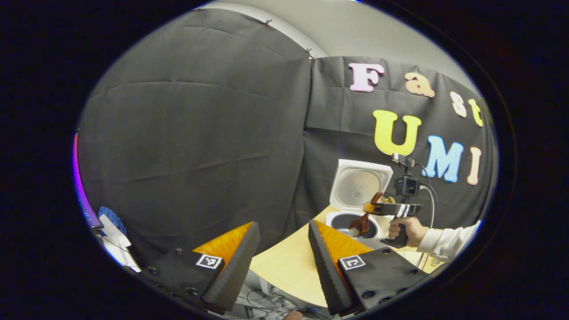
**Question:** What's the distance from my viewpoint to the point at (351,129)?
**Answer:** 0.987 meters

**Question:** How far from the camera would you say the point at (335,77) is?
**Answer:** 1.025 meters

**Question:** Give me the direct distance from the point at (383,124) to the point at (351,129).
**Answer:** 0.266 meters

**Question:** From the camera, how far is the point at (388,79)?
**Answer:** 0.730 meters

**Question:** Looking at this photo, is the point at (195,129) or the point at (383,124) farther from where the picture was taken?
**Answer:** the point at (383,124)

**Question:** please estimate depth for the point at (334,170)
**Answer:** 1.077 meters

